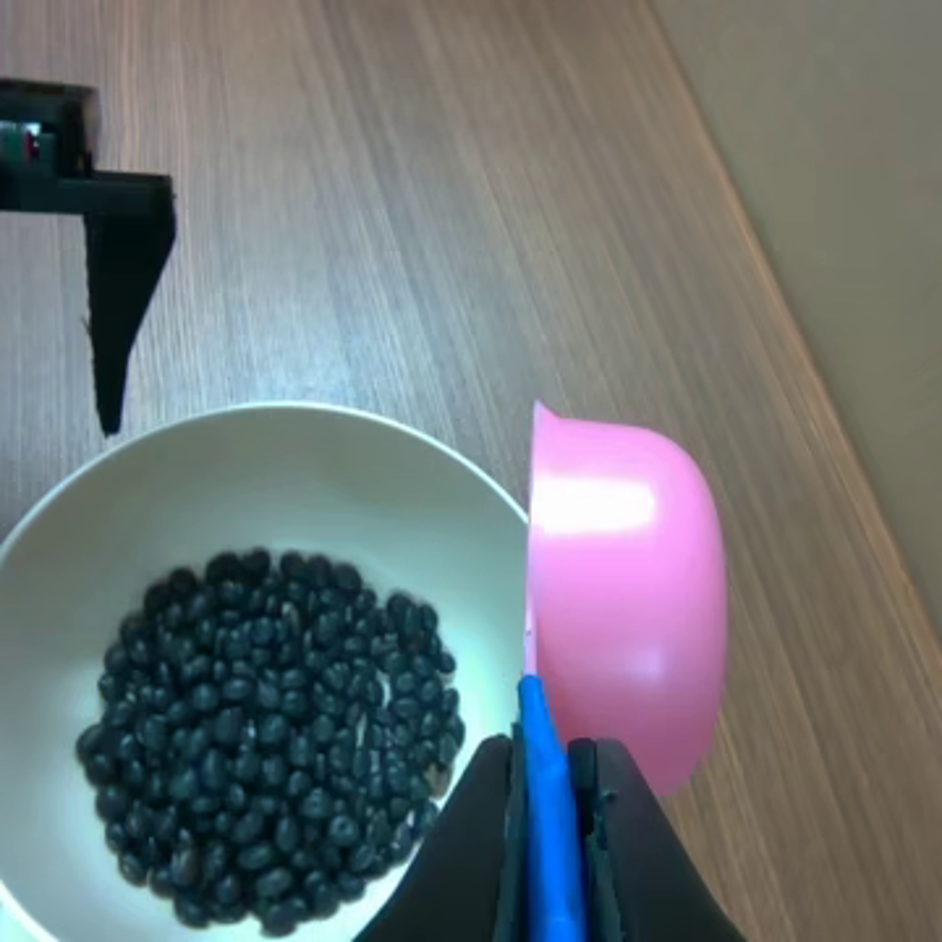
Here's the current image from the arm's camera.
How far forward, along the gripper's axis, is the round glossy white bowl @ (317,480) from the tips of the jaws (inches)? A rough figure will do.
8in ahead.
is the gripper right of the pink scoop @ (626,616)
no
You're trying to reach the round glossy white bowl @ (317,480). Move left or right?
Easy: left.
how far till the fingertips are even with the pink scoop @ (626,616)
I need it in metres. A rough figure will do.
0.03m in the pointing direction.
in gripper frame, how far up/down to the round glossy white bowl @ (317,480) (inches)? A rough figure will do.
It's 2in down in the gripper's frame.
